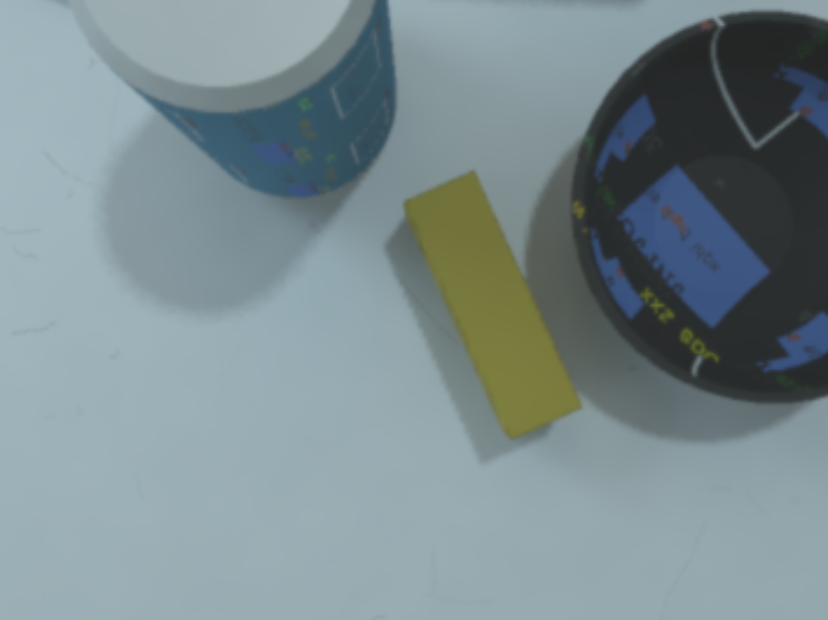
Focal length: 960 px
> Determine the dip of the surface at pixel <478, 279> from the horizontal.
0 deg
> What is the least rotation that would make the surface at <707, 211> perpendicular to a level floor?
90 deg
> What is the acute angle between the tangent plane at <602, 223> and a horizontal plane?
49 deg
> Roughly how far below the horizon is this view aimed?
88 deg
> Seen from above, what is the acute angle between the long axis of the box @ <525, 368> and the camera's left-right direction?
66 deg
